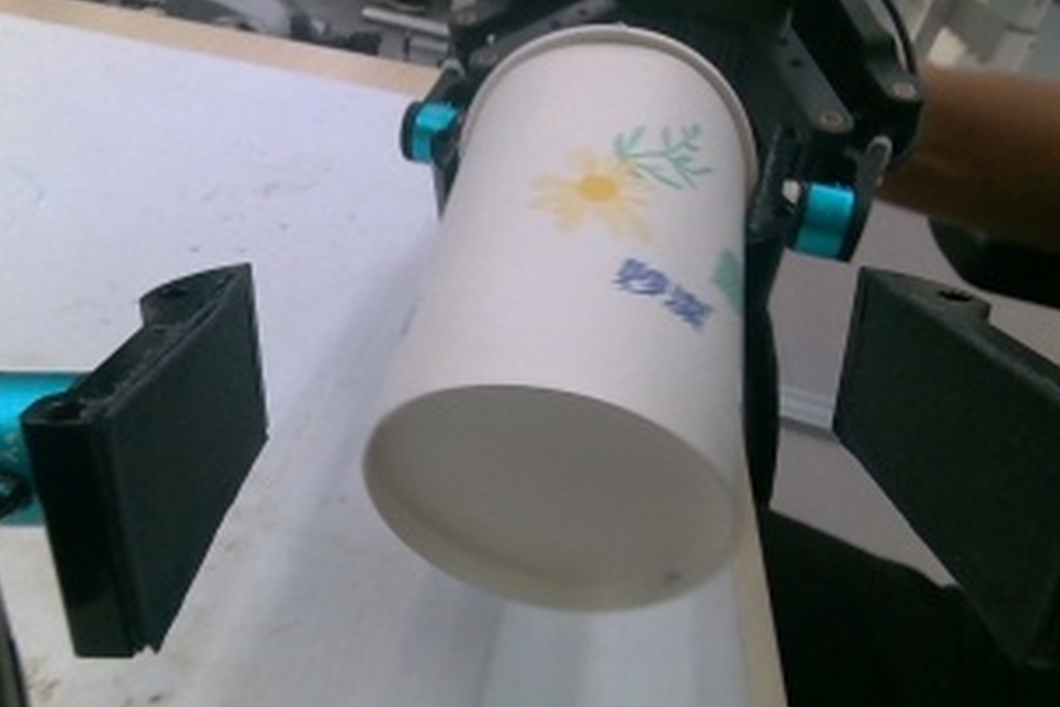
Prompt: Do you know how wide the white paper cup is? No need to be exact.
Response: 48mm

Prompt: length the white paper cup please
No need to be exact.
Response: 102mm

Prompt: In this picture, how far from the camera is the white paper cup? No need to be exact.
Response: 100mm

